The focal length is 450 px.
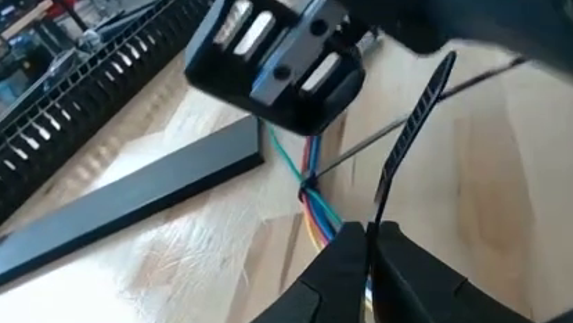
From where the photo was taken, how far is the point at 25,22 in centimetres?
358.0

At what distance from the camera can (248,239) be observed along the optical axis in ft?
0.773

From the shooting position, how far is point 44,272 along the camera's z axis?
0.310m

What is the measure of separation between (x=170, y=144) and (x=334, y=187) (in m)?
0.177

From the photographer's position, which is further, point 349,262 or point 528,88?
point 528,88

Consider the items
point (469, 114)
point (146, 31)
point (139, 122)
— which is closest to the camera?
point (469, 114)

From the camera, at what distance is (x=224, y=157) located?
0.956ft

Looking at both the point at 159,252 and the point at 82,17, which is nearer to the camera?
the point at 159,252

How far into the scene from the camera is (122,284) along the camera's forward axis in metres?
0.258

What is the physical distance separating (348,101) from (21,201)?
36.3 centimetres

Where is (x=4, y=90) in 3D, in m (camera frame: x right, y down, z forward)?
(-2.128, -0.534, 3.560)

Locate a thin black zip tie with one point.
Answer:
(408,142)

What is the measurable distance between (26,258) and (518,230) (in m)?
0.311

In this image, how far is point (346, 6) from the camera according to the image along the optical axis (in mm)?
121

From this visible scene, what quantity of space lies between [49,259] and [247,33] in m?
0.247

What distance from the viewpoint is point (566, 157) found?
0.177 metres

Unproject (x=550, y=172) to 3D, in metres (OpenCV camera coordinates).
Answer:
(0.109, 0.005, 0.176)

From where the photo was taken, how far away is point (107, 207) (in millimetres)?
318
